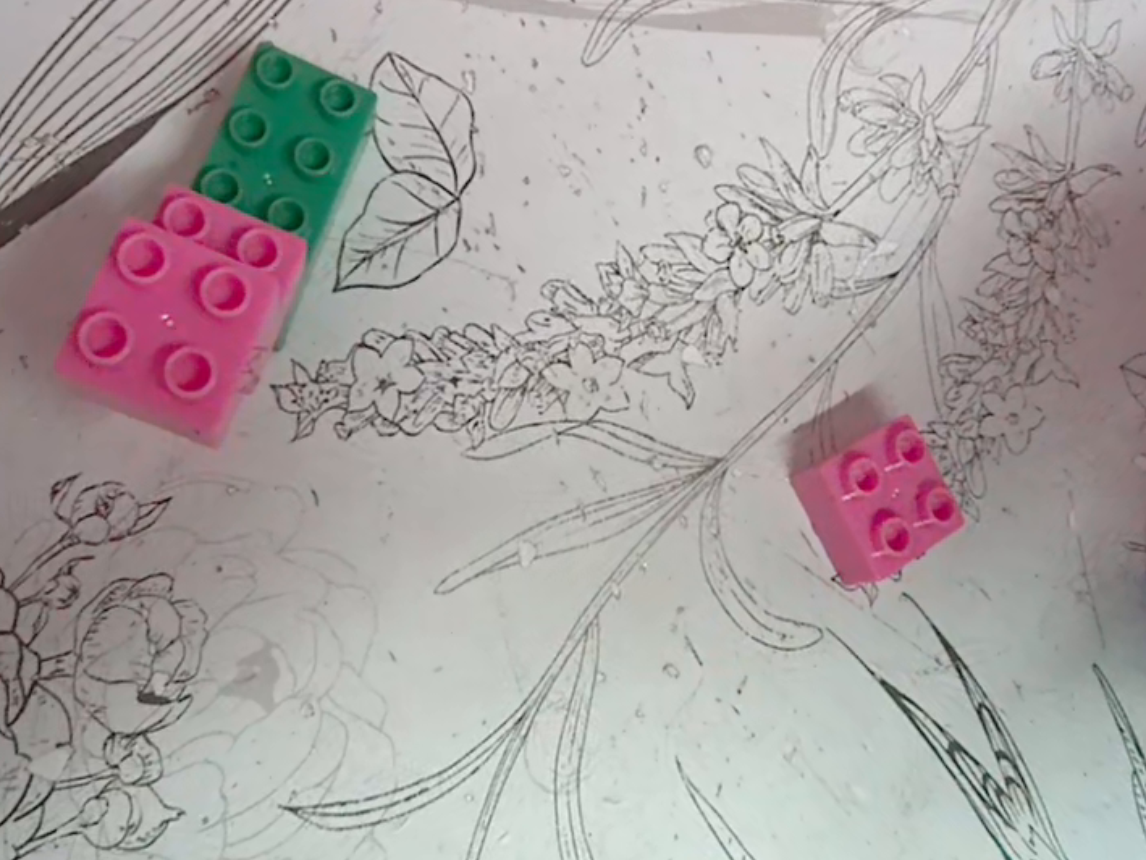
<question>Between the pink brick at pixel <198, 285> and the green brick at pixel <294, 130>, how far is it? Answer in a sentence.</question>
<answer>The straight-line distance between the green brick at pixel <294, 130> and the pink brick at pixel <198, 285> is 65 mm.</answer>
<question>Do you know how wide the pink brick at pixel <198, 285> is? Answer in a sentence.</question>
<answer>The breadth of the pink brick at pixel <198, 285> is about 33 mm.</answer>
